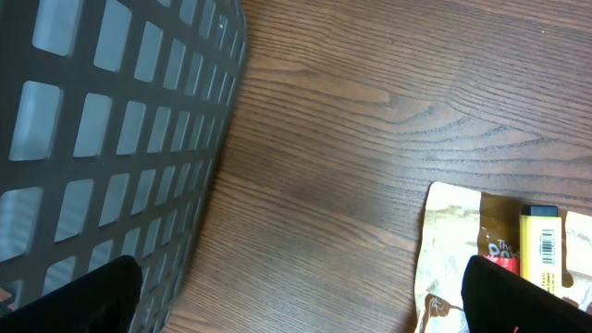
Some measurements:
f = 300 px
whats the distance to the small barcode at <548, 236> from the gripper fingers approximately 9 inches
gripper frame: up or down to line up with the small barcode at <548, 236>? down
